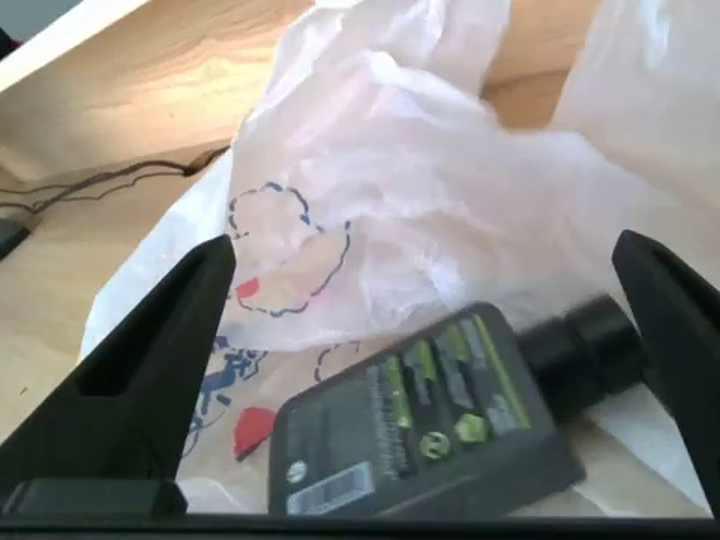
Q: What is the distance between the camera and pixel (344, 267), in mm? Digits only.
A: 230
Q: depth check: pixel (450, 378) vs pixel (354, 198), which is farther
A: pixel (354, 198)
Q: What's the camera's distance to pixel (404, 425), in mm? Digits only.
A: 161
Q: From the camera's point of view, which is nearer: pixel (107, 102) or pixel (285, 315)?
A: pixel (285, 315)
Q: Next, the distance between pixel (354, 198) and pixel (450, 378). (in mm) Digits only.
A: 89
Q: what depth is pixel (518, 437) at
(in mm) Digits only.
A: 141
